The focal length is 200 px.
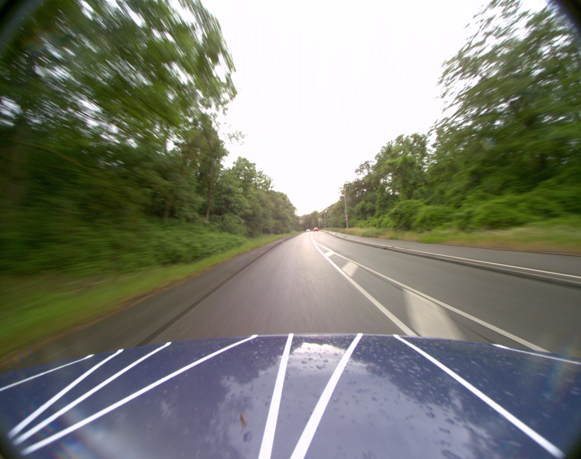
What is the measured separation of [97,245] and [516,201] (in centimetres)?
2111

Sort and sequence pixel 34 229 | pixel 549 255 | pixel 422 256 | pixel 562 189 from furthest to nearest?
pixel 562 189 → pixel 422 256 → pixel 549 255 → pixel 34 229

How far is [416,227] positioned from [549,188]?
7.48m

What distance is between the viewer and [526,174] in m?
16.8

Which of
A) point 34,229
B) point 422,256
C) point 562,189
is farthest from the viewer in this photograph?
point 562,189

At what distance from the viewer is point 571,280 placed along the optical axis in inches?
200

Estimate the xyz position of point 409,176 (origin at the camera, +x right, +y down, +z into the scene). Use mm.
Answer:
(13457, -6323, 23345)

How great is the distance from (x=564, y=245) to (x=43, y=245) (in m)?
17.9

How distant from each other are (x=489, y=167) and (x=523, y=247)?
12098 millimetres

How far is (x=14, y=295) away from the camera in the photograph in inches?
186

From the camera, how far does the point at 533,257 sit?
745 centimetres

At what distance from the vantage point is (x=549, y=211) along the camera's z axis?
37.0 feet

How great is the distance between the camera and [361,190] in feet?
196

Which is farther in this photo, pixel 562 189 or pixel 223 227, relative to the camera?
pixel 223 227

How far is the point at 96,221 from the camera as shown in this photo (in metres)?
9.39

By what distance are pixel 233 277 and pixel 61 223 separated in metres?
5.33

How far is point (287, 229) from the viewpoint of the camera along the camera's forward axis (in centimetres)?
6041

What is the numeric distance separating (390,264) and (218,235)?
1282cm

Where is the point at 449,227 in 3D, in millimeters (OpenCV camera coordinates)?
(11238, -326, 14550)

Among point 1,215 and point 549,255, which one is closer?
point 1,215

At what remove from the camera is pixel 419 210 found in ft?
60.5

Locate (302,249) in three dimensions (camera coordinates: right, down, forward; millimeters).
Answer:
(875, 1446, 17107)

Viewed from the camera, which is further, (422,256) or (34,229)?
(422,256)
